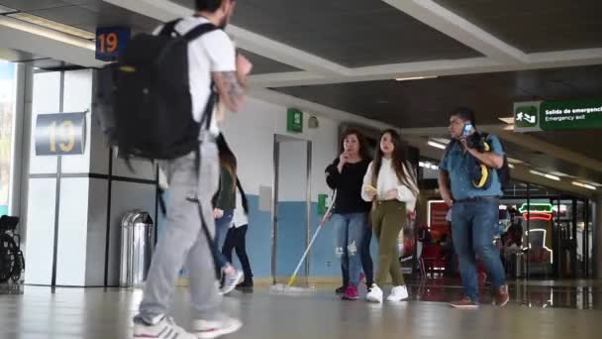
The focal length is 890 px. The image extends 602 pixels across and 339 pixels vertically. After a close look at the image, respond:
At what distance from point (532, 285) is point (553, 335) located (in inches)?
481

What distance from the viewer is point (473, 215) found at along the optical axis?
737 cm

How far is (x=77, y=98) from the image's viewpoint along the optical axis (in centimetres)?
1241

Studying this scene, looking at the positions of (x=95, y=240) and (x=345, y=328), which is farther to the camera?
(x=95, y=240)

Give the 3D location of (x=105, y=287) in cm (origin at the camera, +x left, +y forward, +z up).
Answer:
(261, 1185, -158)

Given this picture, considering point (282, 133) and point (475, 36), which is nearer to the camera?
point (475, 36)

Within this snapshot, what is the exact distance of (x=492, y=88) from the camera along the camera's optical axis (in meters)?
14.5

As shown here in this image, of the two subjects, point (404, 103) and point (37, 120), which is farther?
point (404, 103)

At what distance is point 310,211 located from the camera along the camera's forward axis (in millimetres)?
16984

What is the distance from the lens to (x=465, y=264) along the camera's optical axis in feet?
24.9

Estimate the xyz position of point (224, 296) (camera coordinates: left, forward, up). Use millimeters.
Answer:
(743, 8594, -1231)

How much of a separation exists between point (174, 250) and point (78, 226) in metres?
9.01

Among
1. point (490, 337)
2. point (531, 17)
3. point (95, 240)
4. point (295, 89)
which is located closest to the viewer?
point (490, 337)

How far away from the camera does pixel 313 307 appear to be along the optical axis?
6848 mm

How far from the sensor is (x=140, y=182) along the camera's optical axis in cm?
1281

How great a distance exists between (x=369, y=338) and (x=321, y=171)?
43.3 ft

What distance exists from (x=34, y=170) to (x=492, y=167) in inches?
296

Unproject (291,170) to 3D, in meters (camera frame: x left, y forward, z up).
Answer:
(0.18, 16.98, -0.03)

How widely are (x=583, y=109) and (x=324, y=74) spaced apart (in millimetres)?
4608

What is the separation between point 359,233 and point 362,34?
11.5 ft

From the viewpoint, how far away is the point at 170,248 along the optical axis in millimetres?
3502

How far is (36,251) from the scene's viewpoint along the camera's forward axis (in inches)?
493

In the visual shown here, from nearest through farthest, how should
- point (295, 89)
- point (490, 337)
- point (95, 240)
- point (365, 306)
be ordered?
point (490, 337), point (365, 306), point (95, 240), point (295, 89)
